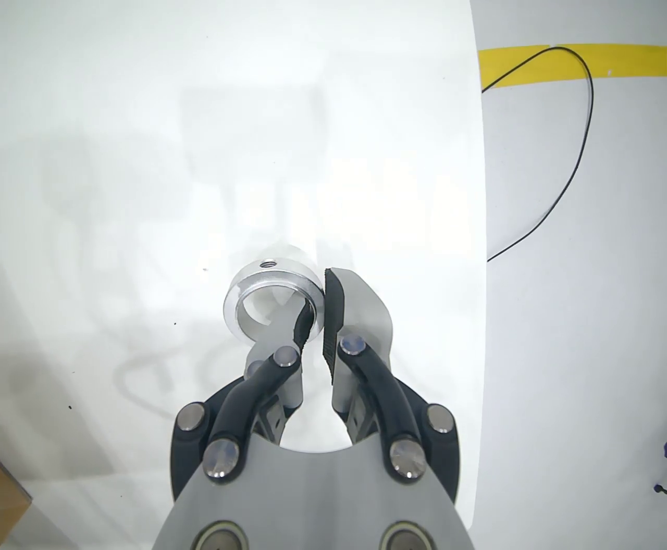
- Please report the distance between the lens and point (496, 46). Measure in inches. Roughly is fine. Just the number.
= 24
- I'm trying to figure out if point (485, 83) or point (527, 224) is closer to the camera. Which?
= point (485, 83)
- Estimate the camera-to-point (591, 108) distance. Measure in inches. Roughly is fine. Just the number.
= 26
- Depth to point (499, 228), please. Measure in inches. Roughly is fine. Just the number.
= 29
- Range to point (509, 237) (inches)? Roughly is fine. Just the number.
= 29
